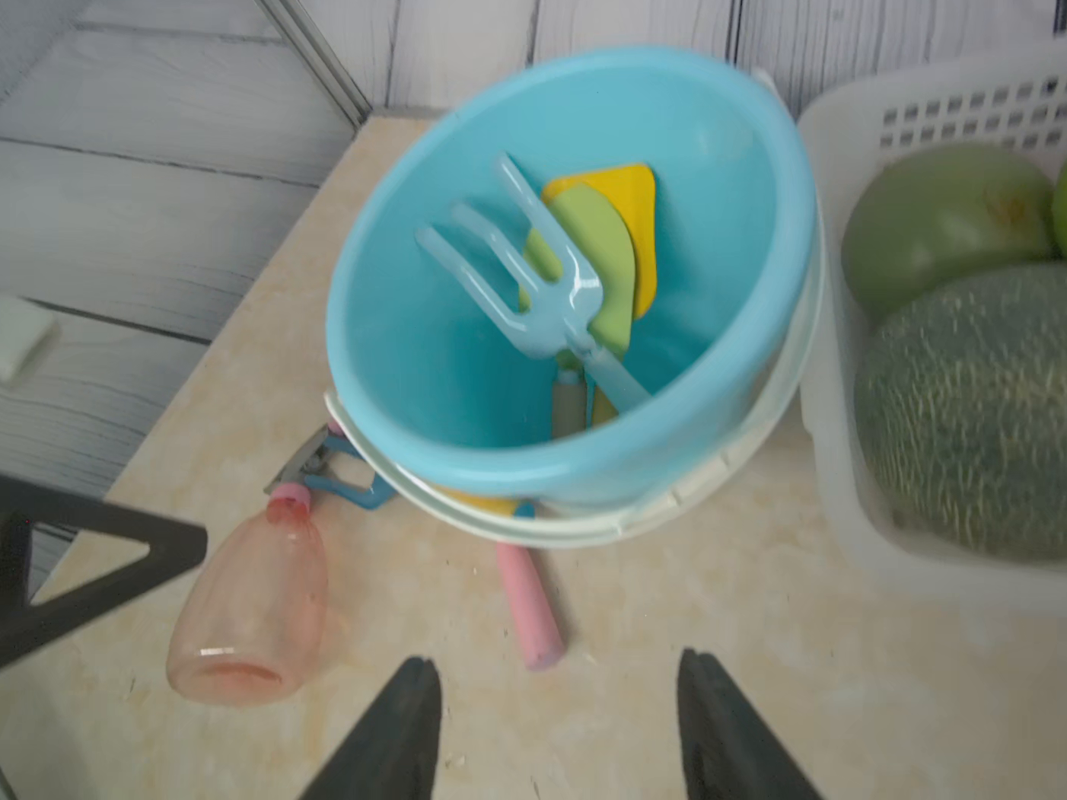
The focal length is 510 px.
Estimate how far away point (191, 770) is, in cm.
36.5
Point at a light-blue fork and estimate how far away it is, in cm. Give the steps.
Location: (552, 329)
Edge pixels: (507, 337), (589, 262)
Size in pixels = √((589 − 507)² + (337 − 262)²) = 111 px
Real size ≈ 6.2 cm
Distance = focal length × real size / size in pixels = 510 × 6.2 / 111 = 28.5 cm
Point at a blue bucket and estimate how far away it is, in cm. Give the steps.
Location: (750, 205)
Edge pixels: (465, 491), (680, 51)
Size in pixels = √((680 − 465)² + (491 − 51)²) = 490 px
Real size ≈ 20.6 cm
Distance = focal length × real size / size in pixels = 510 × 20.6 / 490 = 21.4 cm
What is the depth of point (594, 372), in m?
0.299
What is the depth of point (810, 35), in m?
0.393
